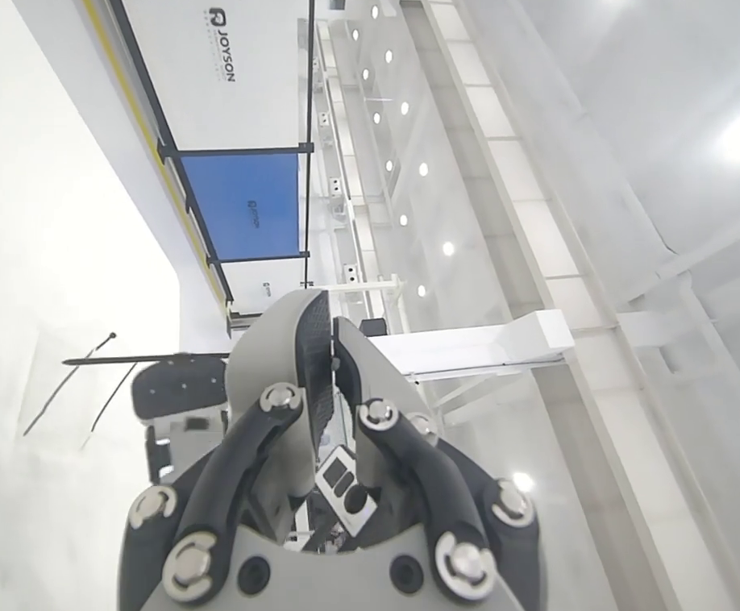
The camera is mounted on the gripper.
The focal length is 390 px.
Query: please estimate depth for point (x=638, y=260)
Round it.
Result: 262 cm
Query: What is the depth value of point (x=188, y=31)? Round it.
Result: 165 cm
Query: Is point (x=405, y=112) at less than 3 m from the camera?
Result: No
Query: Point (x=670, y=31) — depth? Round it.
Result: 222 cm
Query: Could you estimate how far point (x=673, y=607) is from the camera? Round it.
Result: 202 cm
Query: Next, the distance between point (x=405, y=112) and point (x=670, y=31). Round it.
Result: 311 cm
